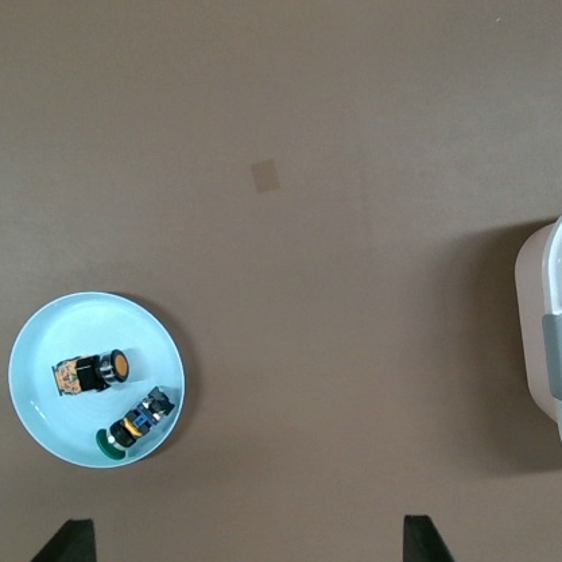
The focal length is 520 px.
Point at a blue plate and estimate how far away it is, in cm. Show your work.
Position in the image: (85, 322)
Endpoints: (10, 380), (183, 380)
Span in pixels = 183 - 10 = 173 px
Real span ≈ 18.4 cm
Depth = focal length * real span / span in pixels = 520 * 18.4 / 173 = 55.3 cm
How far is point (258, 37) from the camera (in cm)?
50.6
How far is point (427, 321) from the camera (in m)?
0.530
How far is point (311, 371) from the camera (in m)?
0.543
